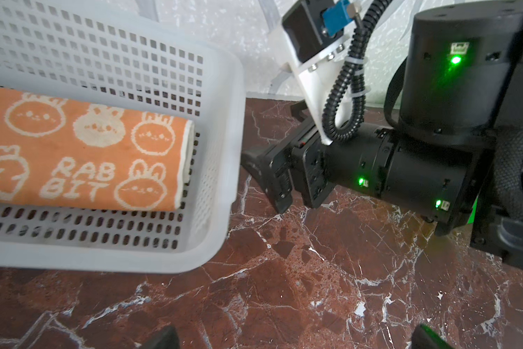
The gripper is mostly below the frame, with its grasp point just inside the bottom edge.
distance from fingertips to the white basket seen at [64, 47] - 0.371 m
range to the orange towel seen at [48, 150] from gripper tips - 0.297 m
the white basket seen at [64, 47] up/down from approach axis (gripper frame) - up: 0.117 m
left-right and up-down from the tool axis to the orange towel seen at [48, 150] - left: 0.241 m, up: 0.028 m
